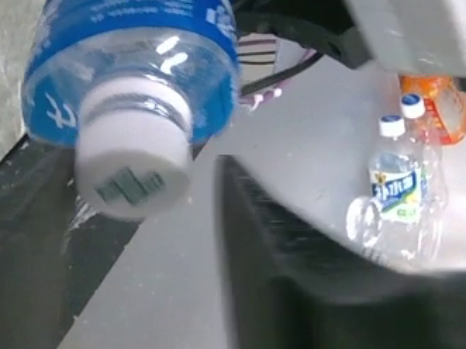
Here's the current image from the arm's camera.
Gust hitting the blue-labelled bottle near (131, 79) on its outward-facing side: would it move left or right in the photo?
Right.

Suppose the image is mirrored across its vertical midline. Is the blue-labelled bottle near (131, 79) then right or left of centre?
Right.

